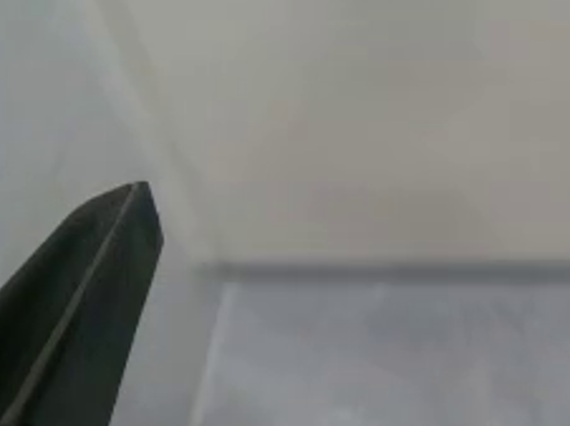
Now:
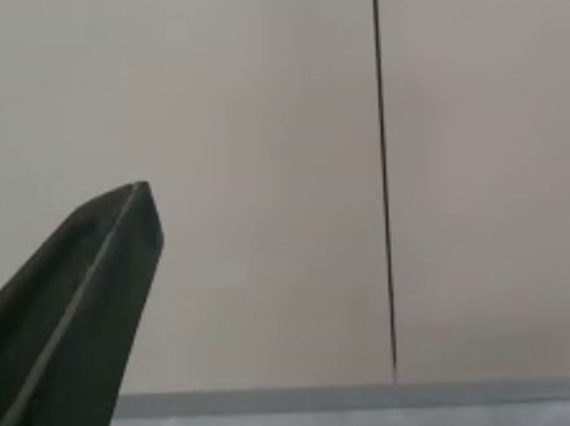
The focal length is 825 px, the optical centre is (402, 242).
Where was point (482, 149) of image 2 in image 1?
out of view
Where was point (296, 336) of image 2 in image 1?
[507, 217]
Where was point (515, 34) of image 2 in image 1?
out of view
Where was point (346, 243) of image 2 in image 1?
[563, 139]
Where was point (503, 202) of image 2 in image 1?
out of view
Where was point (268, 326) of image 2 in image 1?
[486, 208]
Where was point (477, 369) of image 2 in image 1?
out of view
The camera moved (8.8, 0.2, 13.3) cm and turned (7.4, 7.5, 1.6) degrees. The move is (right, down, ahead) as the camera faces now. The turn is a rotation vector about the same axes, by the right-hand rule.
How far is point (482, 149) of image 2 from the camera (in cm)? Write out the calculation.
In image 1: out of view, so can't triangulate
Depth ~ 56.9 cm
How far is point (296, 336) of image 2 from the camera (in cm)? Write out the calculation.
In image 1: (507, 217)
Lens distortion: small
Without the rotation = (507, 217) rotated by (-7.4, -7.5, -1.6) degrees = (399, 322)
Disparity in x = 399 - 296 = 103 px
Pixels from centre = 399 - 402 = -3 px
Depth = (focal length * move right - pixels from centre * move ahead) / disparity = (825 * 8.8 - (-3) * 13.3) / 103 = (7260 - (-39.9)) / 103 = 7299.9 / 103 = 70.9 cm
